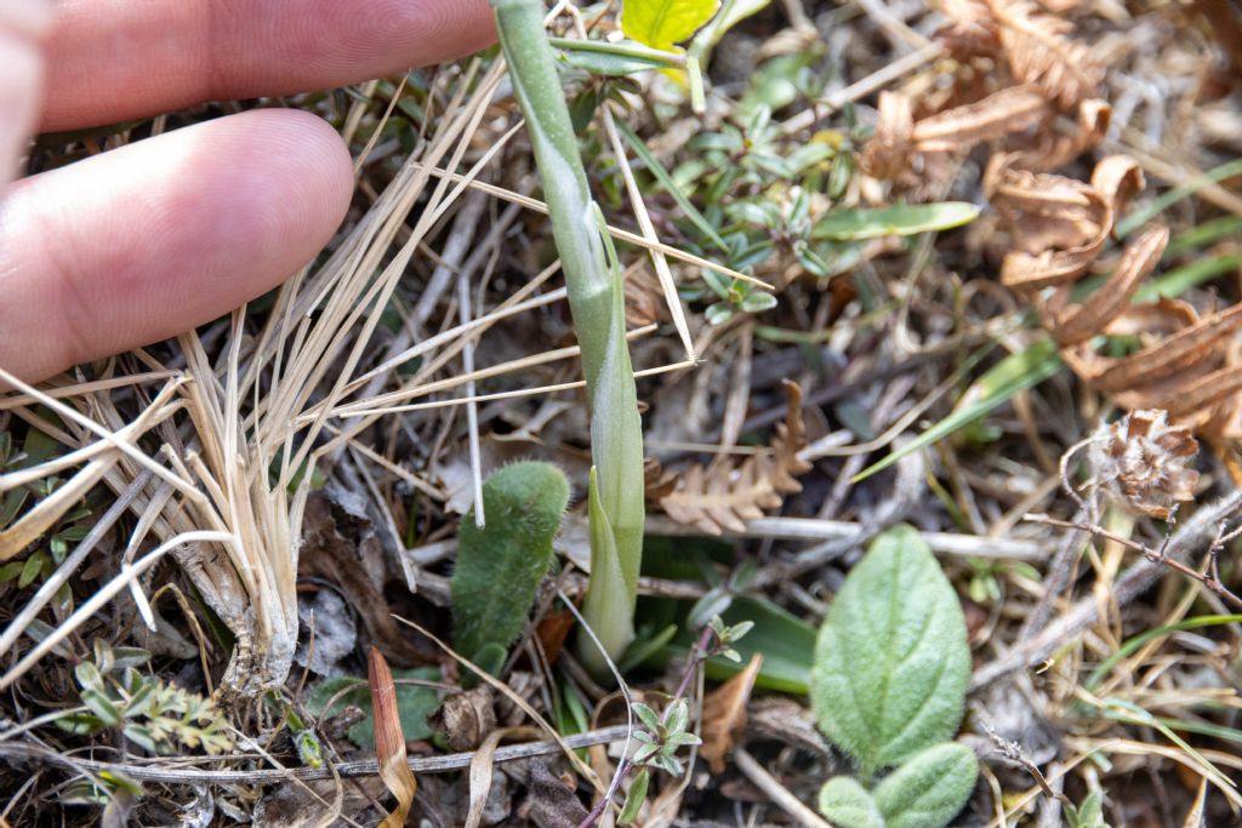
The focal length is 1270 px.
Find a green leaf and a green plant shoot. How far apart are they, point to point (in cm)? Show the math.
Green leaf: pixel (890, 656), depth ≈ 11.2 cm
Green plant shoot: pixel (505, 558), depth ≈ 10.9 cm
Difference across the image ≈ 3.5 cm
Depth difference = 11.2 - 10.9 = 0.3 cm
Distance = √(difference across the image² + depth difference²) = √(3.5² + 0.3²) = 3.5 cm
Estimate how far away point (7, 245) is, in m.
0.096
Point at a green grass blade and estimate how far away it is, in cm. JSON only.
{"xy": [983, 397], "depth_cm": 12.6}
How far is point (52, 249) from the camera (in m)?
0.097
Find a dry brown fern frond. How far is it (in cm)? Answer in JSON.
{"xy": [736, 480], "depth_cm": 11.8}
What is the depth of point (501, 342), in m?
0.123
